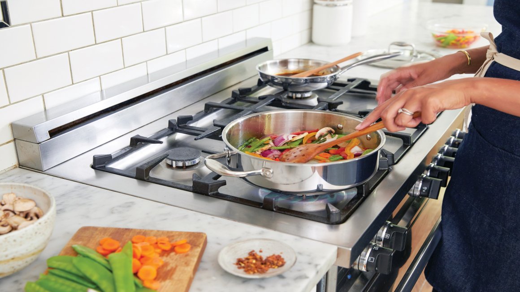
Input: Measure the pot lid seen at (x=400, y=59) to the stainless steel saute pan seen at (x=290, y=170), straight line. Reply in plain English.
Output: Straight line: 3.5 feet.
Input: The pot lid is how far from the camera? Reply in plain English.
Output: The depth is 7.7 feet.
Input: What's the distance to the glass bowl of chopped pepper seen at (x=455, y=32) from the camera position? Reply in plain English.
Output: Its depth is about 8.2 feet.
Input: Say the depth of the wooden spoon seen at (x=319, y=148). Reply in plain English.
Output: 4.8 feet from the camera.
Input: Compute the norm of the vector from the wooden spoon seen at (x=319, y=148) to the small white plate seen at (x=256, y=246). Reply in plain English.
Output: That's roughly 0.9 feet.
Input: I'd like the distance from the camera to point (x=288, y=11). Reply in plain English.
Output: It's roughly 7.9 feet from the lens.
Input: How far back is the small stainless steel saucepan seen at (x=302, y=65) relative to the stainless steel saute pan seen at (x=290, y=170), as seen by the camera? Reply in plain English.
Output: The gap is 2.2 feet.
